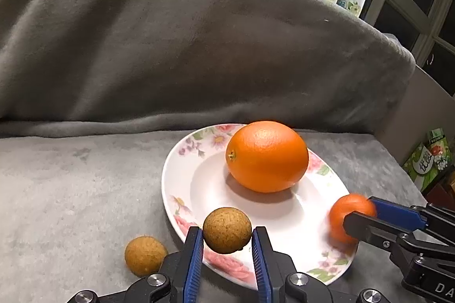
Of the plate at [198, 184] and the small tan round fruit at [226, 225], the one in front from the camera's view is the small tan round fruit.
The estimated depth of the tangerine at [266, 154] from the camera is 191 millimetres.
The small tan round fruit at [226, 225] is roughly 24 millimetres across.
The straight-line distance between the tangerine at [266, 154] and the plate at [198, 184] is 63 millimetres.
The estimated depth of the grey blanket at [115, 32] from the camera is 181 millimetres.
